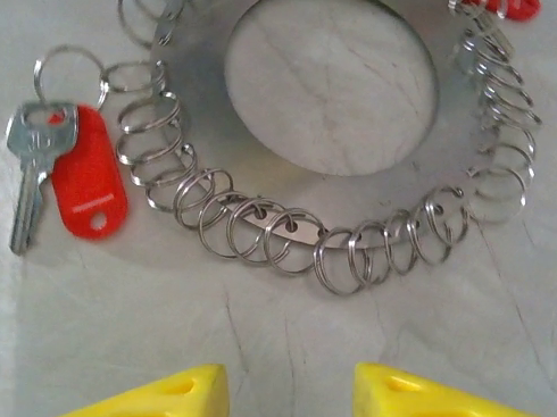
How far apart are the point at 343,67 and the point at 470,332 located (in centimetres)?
11.2

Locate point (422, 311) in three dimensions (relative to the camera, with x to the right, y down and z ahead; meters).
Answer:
(0.050, 0.036, 0.154)

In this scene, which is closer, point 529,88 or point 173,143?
point 173,143

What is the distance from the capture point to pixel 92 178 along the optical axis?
148 mm

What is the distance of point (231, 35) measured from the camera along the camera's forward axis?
17.9 cm

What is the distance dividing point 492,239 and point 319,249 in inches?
2.67

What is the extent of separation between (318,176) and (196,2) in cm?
8.7

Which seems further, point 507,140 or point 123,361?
point 507,140

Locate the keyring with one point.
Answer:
(188, 82)

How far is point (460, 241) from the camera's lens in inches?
6.49

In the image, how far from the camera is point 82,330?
0.137 meters

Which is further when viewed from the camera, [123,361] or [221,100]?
[221,100]

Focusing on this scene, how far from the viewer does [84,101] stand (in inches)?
6.32

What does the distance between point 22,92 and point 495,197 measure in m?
0.179

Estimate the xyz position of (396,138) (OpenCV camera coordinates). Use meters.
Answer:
(0.046, -0.028, 0.175)

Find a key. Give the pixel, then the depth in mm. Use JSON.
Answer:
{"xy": [40, 167], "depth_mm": 150}

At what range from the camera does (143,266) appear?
145 millimetres

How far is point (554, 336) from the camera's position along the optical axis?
158mm

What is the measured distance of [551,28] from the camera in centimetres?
20.5
